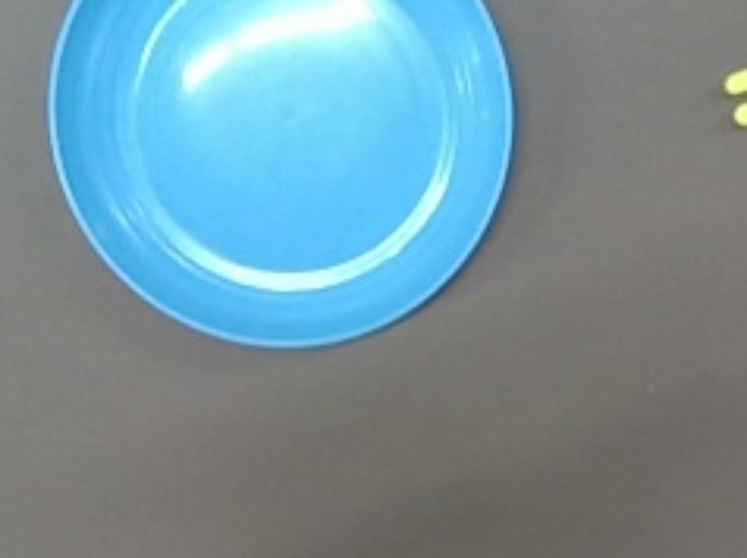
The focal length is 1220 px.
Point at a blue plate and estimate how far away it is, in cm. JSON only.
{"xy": [277, 64], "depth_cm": 53.1}
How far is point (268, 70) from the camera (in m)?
0.531
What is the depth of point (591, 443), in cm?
58.1
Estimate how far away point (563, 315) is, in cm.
56.7
